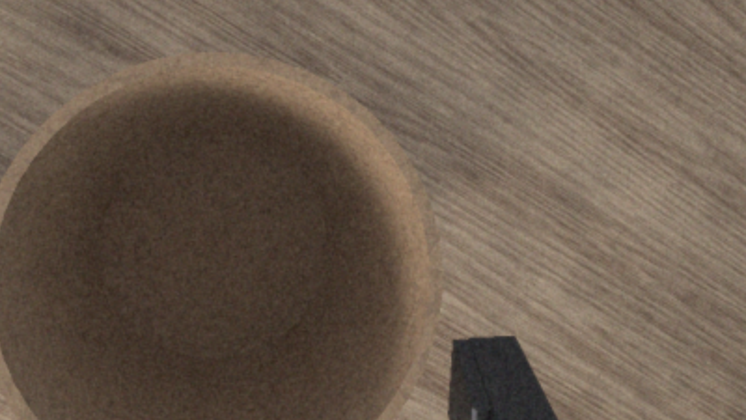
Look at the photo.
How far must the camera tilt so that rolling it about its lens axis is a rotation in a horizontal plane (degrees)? 13°
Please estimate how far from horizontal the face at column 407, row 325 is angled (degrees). 90°
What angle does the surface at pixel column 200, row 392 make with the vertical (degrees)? 3°
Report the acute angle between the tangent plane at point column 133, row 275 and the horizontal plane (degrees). 0°
